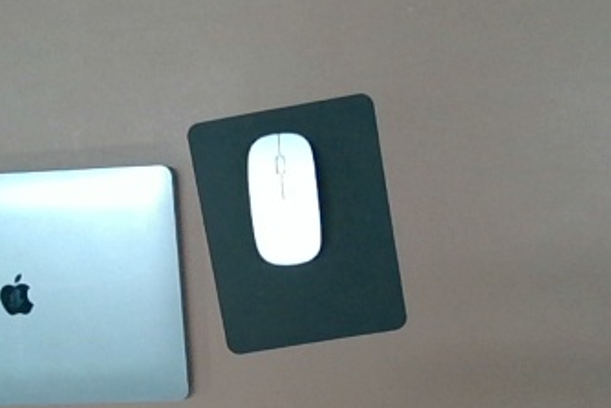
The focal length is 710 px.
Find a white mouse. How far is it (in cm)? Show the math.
Position in the image: (282, 169)
Endpoints: (278, 133), (290, 265)
Span in pixels = sqrt((290 - 278)^2 + (265 - 133)^2) = 133 px
Actual span: about 11.2 cm
Distance from the camera = focal length * actual span / span in pixels = 710 * 11.2 / 133 = 59.8 cm
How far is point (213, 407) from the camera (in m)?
0.653
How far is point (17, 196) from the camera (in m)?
0.623
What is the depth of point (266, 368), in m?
0.646
